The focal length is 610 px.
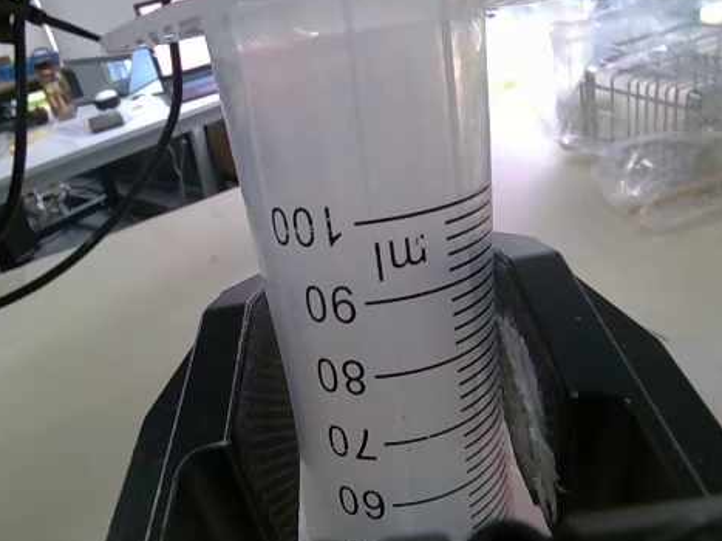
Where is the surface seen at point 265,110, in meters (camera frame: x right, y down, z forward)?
(-0.011, -0.019, 0.070)

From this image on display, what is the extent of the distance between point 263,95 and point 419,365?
38 mm

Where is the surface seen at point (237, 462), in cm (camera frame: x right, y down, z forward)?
(-1.2, 1.9, 6.2)

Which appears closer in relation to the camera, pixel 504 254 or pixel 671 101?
pixel 504 254

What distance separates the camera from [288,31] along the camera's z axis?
2.60 inches

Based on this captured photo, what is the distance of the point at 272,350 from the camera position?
82 mm

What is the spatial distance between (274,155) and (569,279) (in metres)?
0.04

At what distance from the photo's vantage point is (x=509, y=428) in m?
0.09

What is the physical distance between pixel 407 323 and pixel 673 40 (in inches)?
19.93

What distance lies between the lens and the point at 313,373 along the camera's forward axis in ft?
0.26

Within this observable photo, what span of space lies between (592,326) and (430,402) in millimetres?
23

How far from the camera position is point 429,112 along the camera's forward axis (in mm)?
70

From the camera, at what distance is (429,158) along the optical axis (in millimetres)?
71

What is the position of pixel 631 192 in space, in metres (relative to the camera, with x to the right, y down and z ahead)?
(0.195, -0.057, 0.451)

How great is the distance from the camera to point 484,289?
0.08 meters

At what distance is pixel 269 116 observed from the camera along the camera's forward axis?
0.231 ft

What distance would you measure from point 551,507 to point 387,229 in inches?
1.43

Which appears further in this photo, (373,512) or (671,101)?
(671,101)

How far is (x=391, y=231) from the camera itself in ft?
0.23
